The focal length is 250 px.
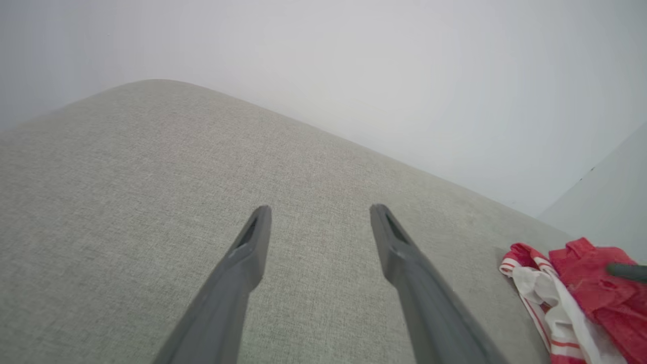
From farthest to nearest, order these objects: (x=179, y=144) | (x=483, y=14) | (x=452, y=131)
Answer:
1. (x=452, y=131)
2. (x=483, y=14)
3. (x=179, y=144)

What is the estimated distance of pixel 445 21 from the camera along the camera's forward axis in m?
0.476

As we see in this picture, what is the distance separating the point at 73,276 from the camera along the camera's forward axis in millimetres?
146

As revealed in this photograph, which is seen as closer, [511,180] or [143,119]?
[143,119]

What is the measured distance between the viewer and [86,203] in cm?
18.6

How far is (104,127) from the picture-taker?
0.878 ft

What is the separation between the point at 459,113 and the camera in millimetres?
575

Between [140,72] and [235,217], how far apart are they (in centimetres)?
55.4

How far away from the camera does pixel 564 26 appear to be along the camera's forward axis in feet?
1.525

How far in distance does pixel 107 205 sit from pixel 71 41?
61.5 cm

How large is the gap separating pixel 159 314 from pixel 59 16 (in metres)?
0.732

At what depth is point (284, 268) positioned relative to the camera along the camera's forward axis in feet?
0.651

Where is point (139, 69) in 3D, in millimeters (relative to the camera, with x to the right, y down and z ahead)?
(-420, -239, 558)

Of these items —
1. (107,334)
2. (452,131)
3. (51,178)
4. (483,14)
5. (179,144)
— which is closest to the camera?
(107,334)

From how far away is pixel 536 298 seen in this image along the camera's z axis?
0.256 m

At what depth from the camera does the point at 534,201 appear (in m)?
0.694

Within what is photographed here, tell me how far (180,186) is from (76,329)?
0.125m

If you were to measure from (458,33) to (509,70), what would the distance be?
5.66 inches

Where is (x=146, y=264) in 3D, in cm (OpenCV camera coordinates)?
(-12.1, 6.3, 16.7)

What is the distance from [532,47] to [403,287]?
65.2 centimetres

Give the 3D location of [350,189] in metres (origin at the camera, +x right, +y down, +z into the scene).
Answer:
(0.035, 0.020, 0.310)

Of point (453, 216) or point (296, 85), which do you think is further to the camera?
point (296, 85)

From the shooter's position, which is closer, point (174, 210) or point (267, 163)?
point (174, 210)
